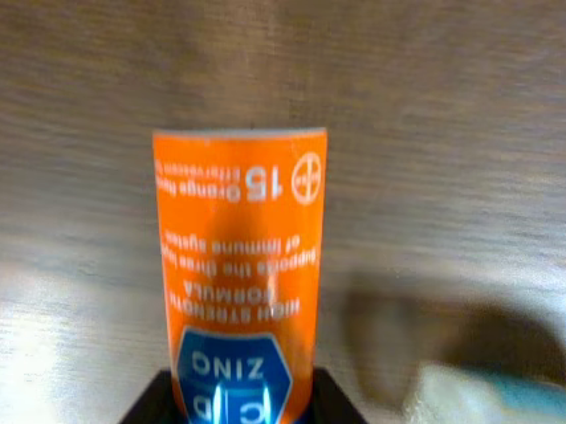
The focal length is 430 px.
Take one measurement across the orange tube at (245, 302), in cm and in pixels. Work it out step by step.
True size ≈ 2.6 cm
Edges: (166, 302), (317, 302)
Size in pixels = 317 - 166 = 151 px
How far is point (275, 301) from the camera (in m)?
0.07
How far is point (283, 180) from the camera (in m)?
0.06
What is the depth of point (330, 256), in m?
0.11
